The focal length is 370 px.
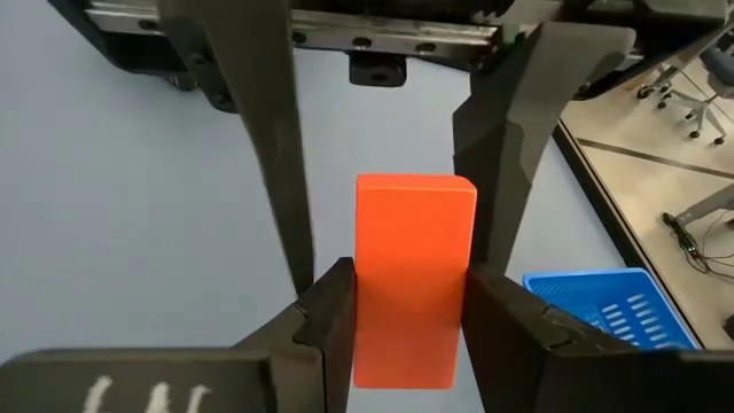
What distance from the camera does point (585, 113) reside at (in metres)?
2.692

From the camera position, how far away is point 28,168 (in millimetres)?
241

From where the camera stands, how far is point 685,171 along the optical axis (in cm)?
275.7

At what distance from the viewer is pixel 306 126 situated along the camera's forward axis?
0.358 metres

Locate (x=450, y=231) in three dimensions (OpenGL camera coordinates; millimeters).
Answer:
(20, -6, -91)

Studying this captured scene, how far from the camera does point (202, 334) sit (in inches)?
8.73

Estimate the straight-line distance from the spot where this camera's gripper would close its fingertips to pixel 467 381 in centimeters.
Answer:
19.9

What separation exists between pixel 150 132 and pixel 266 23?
257 millimetres

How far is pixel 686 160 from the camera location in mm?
2895

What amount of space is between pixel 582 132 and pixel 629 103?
1.104 metres

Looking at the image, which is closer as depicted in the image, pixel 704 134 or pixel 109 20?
pixel 109 20

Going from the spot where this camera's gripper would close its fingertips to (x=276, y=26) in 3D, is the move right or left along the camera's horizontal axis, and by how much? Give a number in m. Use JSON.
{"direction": "left", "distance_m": 0.031}

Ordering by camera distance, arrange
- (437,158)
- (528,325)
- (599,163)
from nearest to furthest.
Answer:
(528,325), (437,158), (599,163)

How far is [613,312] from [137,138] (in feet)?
1.425

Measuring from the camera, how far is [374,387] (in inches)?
4.06

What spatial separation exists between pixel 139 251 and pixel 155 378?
23.9cm

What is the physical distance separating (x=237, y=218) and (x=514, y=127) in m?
0.226

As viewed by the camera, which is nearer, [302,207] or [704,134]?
[302,207]

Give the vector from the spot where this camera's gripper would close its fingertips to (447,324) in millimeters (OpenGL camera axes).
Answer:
(10, -12, 11)

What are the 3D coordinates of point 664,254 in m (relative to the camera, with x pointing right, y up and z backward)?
(1.625, -0.252, -2.012)

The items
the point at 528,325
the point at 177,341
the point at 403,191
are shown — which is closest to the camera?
the point at 528,325

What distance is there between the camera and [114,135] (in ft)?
0.911

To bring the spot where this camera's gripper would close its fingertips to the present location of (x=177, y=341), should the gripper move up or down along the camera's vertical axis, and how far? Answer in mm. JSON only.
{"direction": "down", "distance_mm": 59}

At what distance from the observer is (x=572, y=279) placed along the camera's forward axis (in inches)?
11.59

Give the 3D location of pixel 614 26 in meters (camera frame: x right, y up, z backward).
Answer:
(0.066, 0.049, -0.099)

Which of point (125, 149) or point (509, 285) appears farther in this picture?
point (125, 149)

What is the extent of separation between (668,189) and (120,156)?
10.259 feet
